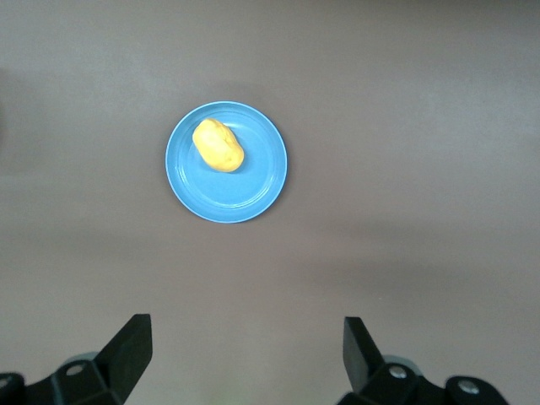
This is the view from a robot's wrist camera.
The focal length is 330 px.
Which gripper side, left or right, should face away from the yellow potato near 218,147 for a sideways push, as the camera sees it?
Right.

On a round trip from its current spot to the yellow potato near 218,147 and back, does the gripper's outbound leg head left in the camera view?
Yes.

